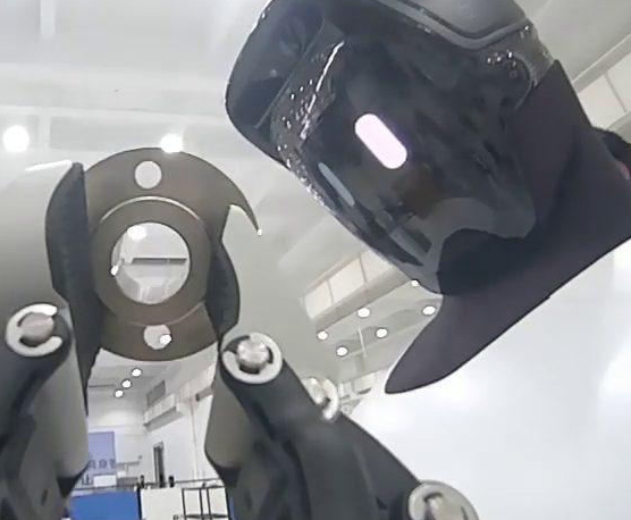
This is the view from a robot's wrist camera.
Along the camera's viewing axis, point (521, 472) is 239 millimeters out.
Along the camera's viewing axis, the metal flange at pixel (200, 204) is 131 millimeters out.
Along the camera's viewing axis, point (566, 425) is 243 millimeters out.
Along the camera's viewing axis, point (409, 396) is 312 millimeters out.
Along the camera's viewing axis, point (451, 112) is 331 millimeters out.
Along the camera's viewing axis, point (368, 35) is 325 millimeters out.
